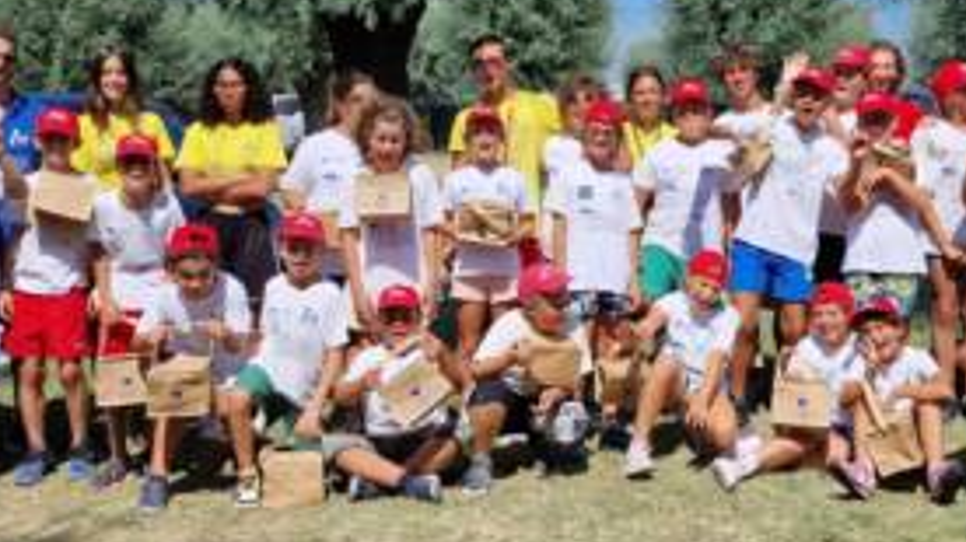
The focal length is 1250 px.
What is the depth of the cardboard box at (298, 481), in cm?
551.2
